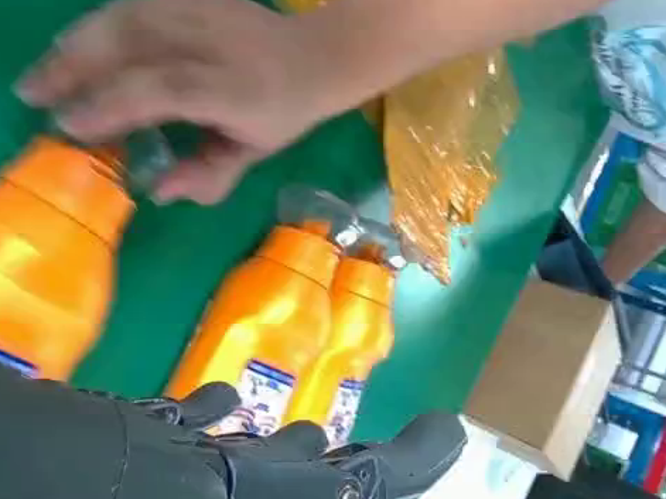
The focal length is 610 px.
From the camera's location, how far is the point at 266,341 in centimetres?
37.4

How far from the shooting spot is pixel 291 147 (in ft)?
1.375

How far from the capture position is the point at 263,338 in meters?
0.373

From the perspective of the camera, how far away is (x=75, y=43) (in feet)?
0.821

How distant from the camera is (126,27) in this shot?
25.3 centimetres

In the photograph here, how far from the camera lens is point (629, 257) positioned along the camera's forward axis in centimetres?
94.0

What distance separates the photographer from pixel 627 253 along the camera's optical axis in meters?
0.945

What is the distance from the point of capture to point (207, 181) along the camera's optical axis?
318mm

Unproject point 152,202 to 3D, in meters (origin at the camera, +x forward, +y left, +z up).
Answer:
(0.342, 0.102, 0.026)

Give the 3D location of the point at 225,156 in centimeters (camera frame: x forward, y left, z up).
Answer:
(31.6, 5.5, 4.8)

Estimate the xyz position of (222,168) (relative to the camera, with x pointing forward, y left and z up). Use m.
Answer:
(0.319, 0.057, 0.041)

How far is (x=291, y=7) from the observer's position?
384 millimetres
